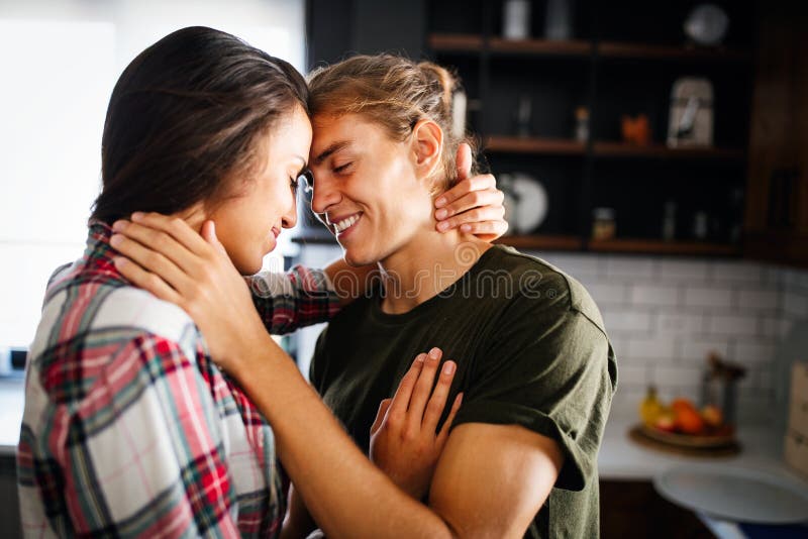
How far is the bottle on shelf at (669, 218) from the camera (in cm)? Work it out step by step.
Endpoints: (670, 200), (668, 240)
Real size: about 18.8 cm
Size in the image = sqrt((670 - 668)^2 + (240 - 200)^2) = 40 px
Focal length: about 640 px
Distance from the camera = focal length * real size / size in the image = 640 * 18.8 / 40 = 300.8 cm
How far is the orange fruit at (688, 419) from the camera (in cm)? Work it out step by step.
Endpoints: (674, 420), (703, 420)
Real size: about 12.2 cm
Size in the image = 703 - 674 = 29 px
Distance from the camera = focal length * real size / size in the image = 640 * 12.2 / 29 = 269.2 cm
